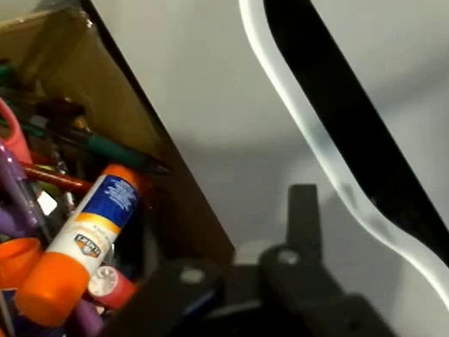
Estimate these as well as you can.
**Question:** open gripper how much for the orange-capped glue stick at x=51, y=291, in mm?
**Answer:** 26 mm.

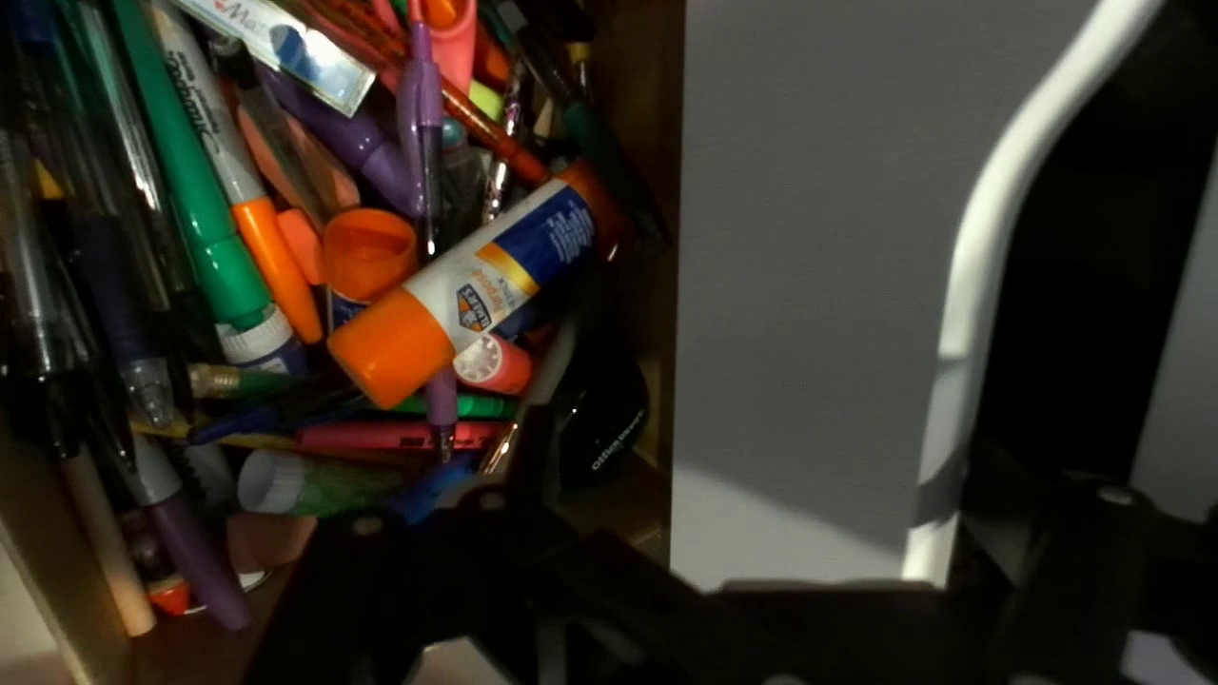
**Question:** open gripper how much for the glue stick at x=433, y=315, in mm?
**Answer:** 26 mm.

